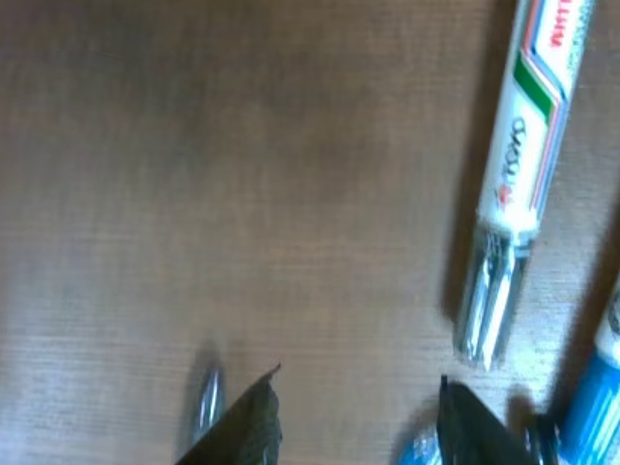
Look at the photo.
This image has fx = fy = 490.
The spot at (141, 408) or the spot at (460, 103), which one's closer?
A. the spot at (141, 408)
B. the spot at (460, 103)
B. the spot at (460, 103)
How far away does the spot at (150, 373) sit from the point where this was shot?
A. 16.5 cm
B. 28.9 cm
A. 16.5 cm
So how far is the spot at (244, 123) from the spot at (141, 408)?
A. 10.3 cm
B. 2.9 cm
C. 5.4 cm
D. 19.6 cm
A. 10.3 cm
Depth estimate for the spot at (494, 165), please.
A. 11.3 cm
B. 16.3 cm
A. 11.3 cm
